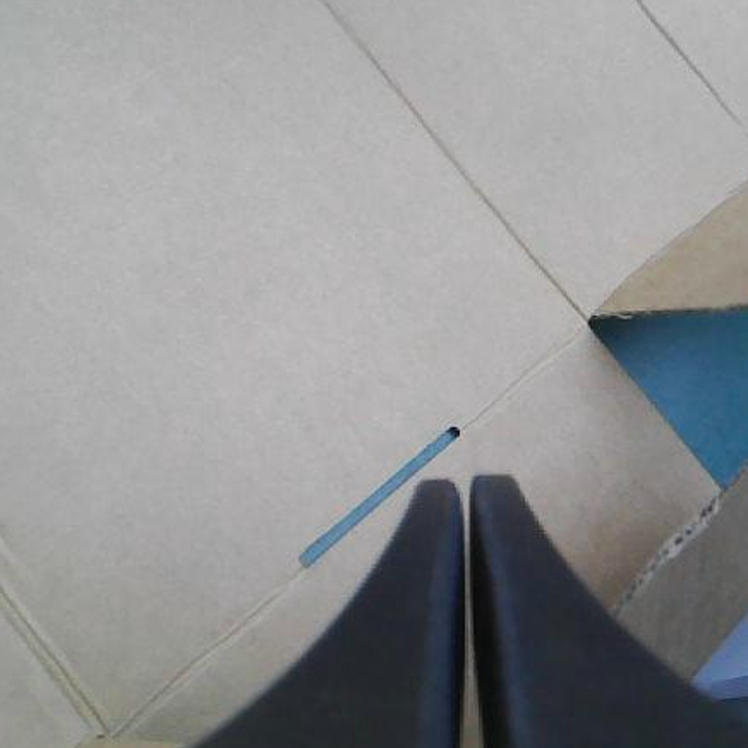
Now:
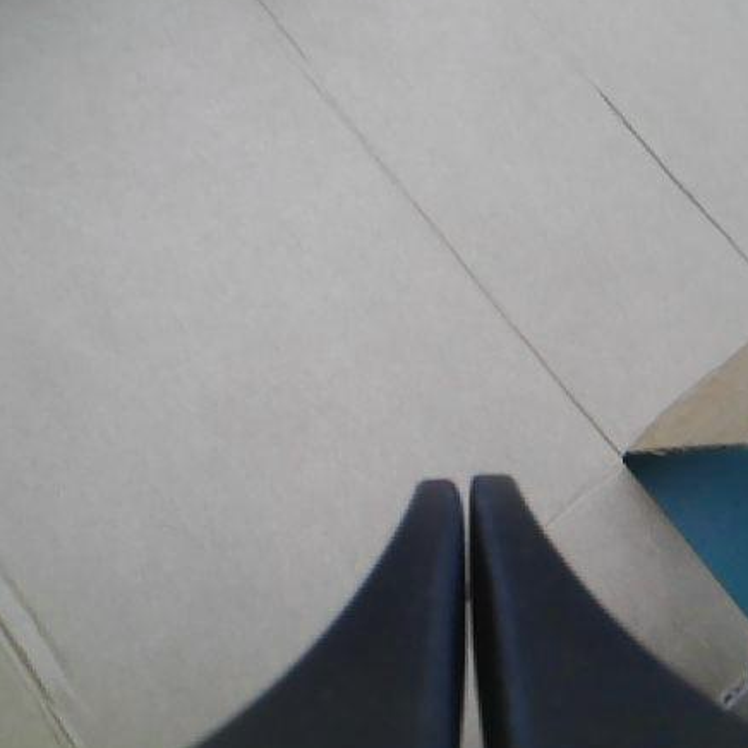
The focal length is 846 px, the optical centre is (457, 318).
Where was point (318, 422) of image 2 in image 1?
[267, 288]
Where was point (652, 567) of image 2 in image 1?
[618, 429]
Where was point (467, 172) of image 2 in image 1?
[424, 22]
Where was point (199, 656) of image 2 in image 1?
[149, 522]
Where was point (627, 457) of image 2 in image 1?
[592, 320]
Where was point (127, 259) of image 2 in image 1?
[51, 115]
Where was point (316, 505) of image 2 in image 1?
[267, 372]
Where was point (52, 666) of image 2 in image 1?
out of view
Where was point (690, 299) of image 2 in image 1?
[662, 159]
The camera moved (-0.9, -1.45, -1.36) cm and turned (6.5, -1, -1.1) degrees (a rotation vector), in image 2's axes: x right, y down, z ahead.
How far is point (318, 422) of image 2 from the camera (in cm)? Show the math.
Match in image 1: (267, 288)
Lens distortion: small
With the camera's turn undone = (267, 288) rotated by (-6.5, 1, 1.1) degrees = (282, 381)
Disparity in y = 381 − 422 = -41 px
Pixels from centre = 381 − 318 = 63 px
Depth = (focal length × move down − pixels from centre × move ahead) ÷ disparity = (846 × (-1.45) − 63 × (-1.36)) ÷ (-41) = (-1226.7 − (-85.68)) ÷ (-41) = -1141.02 ÷ (-41) = 27.8 cm
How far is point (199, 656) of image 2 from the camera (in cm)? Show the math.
Match in image 1: (149, 522)
Lens distortion: small
With the camera's turn undone = (149, 522) rotated by (-6.5, 1, 1.1) degrees = (151, 619)
Disparity in x = 151 − 199 = -48 px
Pixels from centre = 151 − 457 = -306 px
Depth = (focal length × move right − pixels from centre × move ahead) ÷ disparity = (846 × (-0.9) − (-306) × (-1.36)) ÷ (-48) = (-761.4 − 416.16) ÷ (-48) = -1177.56 ÷ (-48) = 24.5 cm
